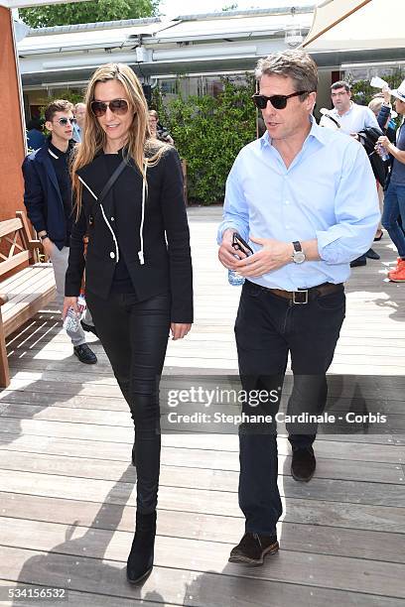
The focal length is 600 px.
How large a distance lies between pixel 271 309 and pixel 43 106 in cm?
1523

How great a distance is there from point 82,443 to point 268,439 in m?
1.54

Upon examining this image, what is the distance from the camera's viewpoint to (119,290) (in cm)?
255

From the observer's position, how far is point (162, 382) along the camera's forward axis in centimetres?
393

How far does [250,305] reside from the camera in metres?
2.52

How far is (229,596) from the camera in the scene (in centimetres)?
238

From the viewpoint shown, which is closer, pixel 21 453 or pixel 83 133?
pixel 83 133

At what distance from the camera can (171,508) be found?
2.95 m

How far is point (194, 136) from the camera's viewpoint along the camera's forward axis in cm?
1383

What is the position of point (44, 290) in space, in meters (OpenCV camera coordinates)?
(-1.43, -0.12, 5.45)

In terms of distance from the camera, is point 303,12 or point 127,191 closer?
point 127,191

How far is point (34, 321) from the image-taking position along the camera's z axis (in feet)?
19.5

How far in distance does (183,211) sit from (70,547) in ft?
5.16

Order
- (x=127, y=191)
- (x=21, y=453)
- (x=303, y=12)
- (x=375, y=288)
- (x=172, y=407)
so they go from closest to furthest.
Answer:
(x=127, y=191) → (x=172, y=407) → (x=21, y=453) → (x=375, y=288) → (x=303, y=12)

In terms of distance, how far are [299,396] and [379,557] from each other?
2.48ft

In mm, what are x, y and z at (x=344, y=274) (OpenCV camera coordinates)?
(574, -118, 2436)

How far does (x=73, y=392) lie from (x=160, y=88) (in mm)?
11299

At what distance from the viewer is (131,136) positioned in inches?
99.0

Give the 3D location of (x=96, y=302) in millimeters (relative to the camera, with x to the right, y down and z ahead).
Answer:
(-458, -6, 2617)

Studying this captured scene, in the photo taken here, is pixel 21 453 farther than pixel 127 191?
Yes

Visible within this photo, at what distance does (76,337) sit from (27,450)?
1.43 meters

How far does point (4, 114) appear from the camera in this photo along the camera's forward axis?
21.9ft

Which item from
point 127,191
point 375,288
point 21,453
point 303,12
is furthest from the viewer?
point 303,12
